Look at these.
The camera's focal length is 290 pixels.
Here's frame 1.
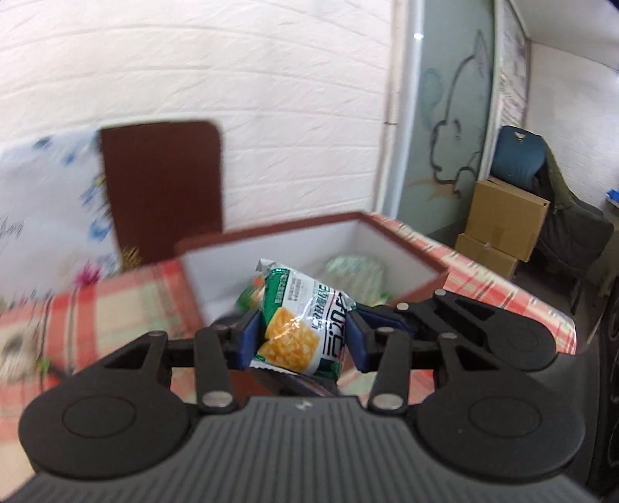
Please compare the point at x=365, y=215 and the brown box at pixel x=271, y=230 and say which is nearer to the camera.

The brown box at pixel x=271, y=230

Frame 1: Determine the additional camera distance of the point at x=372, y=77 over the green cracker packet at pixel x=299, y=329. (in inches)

19.4 inches

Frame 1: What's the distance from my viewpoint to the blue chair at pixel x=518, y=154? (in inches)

44.2 inches

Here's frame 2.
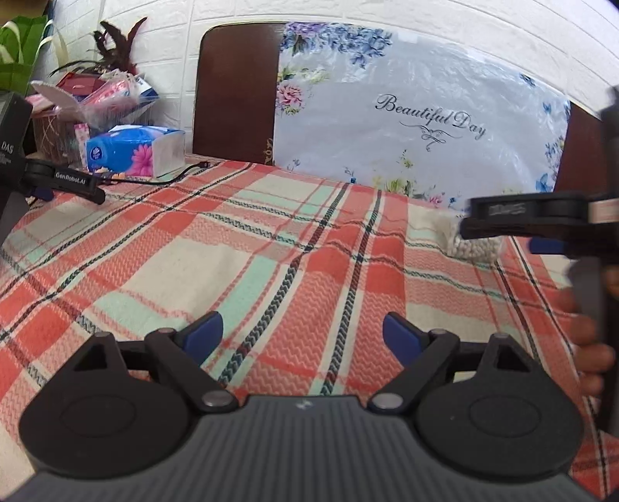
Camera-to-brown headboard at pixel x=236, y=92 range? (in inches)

16.3 inches

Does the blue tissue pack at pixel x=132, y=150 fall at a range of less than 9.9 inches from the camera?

No

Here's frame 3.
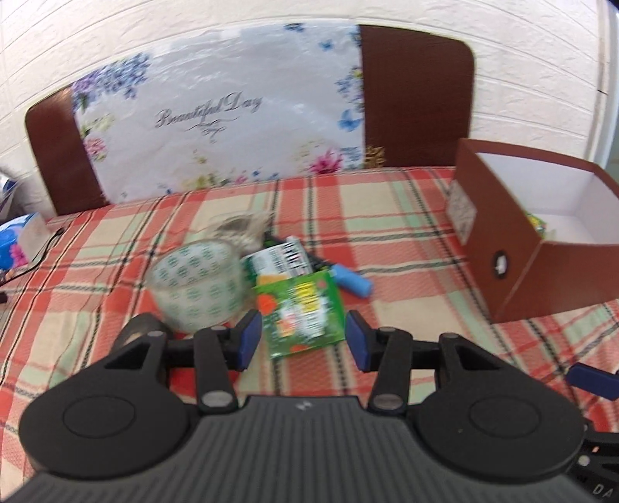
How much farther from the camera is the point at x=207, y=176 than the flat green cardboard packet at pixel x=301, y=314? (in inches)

9.1 inches

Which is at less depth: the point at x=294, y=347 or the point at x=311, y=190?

The point at x=294, y=347

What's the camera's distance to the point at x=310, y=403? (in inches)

2.3 inches

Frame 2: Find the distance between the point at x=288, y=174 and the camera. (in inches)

16.2 inches

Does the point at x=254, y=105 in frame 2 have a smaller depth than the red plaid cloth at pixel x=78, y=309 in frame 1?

No

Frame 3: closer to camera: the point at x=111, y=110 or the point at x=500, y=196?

The point at x=500, y=196

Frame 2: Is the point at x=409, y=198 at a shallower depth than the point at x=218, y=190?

No

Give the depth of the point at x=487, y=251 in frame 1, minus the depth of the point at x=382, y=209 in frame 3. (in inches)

30.1 inches

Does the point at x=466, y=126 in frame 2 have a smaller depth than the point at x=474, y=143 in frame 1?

Yes

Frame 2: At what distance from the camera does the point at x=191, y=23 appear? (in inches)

15.1 inches

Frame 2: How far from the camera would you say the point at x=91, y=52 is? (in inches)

15.6 inches

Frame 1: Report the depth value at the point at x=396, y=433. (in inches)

1.9 inches

